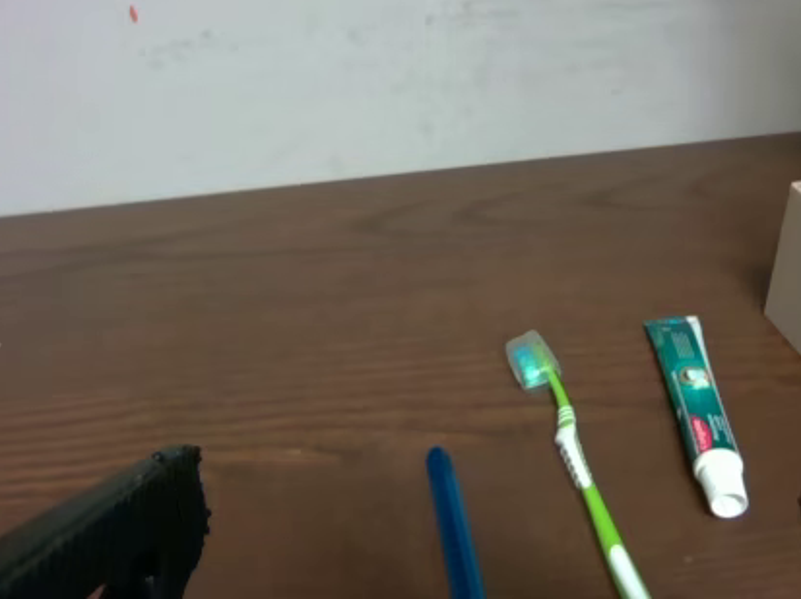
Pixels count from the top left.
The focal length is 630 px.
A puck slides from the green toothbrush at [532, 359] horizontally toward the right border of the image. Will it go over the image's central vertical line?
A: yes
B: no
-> B
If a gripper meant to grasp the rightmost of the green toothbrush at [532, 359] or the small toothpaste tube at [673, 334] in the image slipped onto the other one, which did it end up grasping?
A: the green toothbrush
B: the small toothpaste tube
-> A
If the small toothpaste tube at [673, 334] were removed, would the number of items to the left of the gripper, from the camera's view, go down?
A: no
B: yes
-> A
